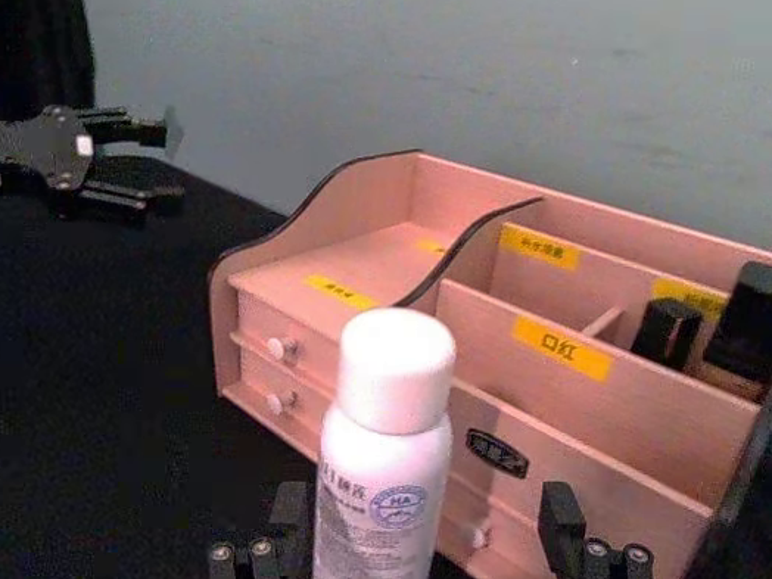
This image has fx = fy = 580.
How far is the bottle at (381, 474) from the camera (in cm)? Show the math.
Physical size ≈ 4.1 cm
Edges: (319, 469), (445, 480)
Apparent size = √((445 − 319)² + (480 − 469)²) = 126 px
Distance from the camera = focal length × physical size ÷ apparent size = 580 × 4.1 ÷ 126 = 18.9 cm
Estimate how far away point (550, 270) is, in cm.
33.4
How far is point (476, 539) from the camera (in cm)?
26.2
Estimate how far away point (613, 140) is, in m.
0.42
